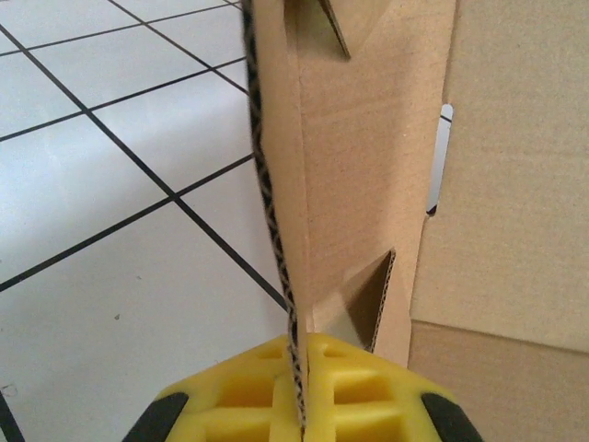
How far from the camera would you say pixel <69, 98> is, in cm? Reply in plain English.

The estimated depth of pixel <69, 98> from the camera is 24.2 centimeters.

Pixel <328, 98> is how far from pixel <69, 98>, in cm? Reply in plain English.

Taking depth into account, pixel <69, 98> and pixel <328, 98> are 23.7 centimeters apart.

Please report the distance between the lens and pixel <328, 98>. In cm, please. Reply in plain English.

The estimated depth of pixel <328, 98> from the camera is 7.4 centimeters.

Looking at this photo, would you say pixel <22, 51> is nearer to the camera than pixel <73, 107>? Reply YES or NO.

NO

Distance of pixel <186, 304> from the lens, in cm? Reply in plain English.

The distance from the camera to pixel <186, 304> is 15.5 centimeters.

